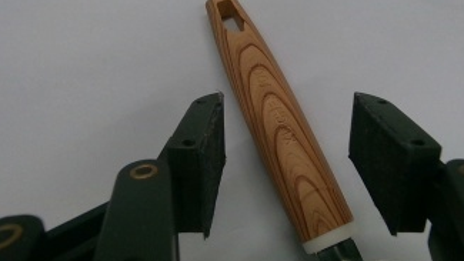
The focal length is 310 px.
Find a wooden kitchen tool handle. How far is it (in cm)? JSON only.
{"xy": [317, 210], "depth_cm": 10.1}
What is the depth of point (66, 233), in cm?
6.1
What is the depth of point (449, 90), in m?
0.144
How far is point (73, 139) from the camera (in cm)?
13.2
